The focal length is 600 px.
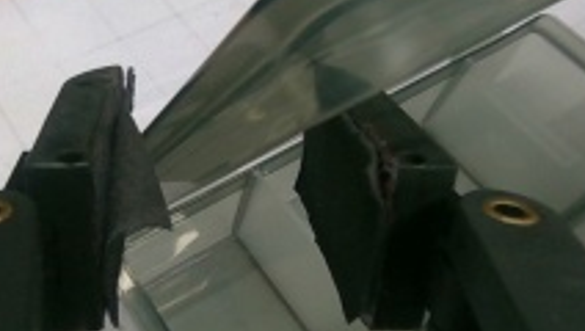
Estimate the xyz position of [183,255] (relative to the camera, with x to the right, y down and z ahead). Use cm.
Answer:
(-3.8, 3.1, 20.6)

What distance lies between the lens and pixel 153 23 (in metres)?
0.266

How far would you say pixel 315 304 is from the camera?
19.2 cm

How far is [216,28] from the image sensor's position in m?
0.272

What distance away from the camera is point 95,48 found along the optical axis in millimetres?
251

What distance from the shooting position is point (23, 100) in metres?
0.228

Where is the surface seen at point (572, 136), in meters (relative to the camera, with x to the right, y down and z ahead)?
(0.110, -0.012, 0.262)

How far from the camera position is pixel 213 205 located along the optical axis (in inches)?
7.69

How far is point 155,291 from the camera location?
19.7cm

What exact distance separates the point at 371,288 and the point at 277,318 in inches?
4.63

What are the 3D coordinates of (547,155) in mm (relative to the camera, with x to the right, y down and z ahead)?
(85, -3, 221)

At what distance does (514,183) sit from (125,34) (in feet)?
0.553

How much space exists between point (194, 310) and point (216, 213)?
0.033 metres

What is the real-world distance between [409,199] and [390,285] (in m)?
0.014

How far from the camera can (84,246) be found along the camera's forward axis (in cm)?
7.9

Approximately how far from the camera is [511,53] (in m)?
0.265
